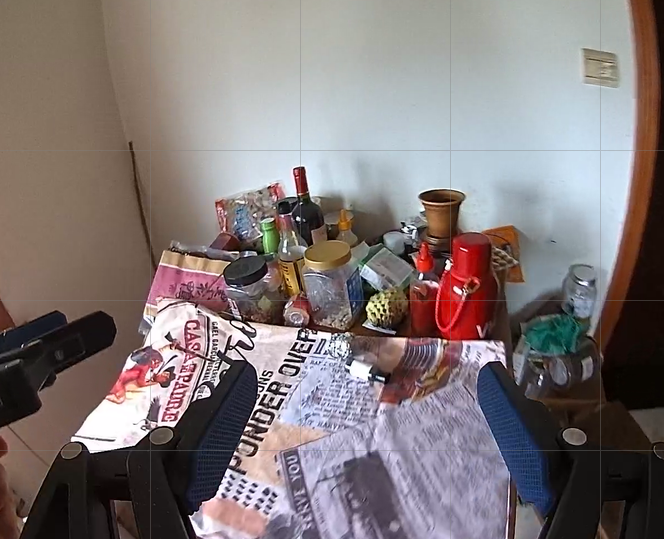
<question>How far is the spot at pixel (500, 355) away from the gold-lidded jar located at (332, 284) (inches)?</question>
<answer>~12.9 inches</answer>
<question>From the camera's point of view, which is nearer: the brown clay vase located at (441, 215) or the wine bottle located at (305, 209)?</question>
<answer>the brown clay vase</answer>
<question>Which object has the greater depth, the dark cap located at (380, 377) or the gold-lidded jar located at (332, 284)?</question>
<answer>the gold-lidded jar</answer>
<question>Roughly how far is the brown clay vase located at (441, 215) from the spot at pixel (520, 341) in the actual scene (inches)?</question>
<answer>~17.1 inches</answer>
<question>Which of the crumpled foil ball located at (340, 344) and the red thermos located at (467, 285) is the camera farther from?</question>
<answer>the crumpled foil ball</answer>
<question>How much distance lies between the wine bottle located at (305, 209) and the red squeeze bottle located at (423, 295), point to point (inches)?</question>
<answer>~12.3 inches</answer>
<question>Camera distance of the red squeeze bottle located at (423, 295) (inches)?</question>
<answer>~23.3 inches</answer>
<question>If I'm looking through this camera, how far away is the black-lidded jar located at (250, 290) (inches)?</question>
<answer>~25.5 inches</answer>
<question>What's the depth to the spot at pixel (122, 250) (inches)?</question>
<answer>~41.9 inches</answer>
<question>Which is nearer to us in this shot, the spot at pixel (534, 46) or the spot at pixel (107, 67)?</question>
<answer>the spot at pixel (534, 46)</answer>
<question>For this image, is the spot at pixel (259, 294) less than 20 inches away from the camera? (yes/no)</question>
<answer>no</answer>
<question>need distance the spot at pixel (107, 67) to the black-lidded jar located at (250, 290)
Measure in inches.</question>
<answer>~40.8 inches</answer>
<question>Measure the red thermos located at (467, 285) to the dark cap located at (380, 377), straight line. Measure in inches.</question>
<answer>~7.9 inches</answer>
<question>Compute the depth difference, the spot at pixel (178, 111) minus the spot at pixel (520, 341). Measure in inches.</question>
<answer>~5.7 inches</answer>
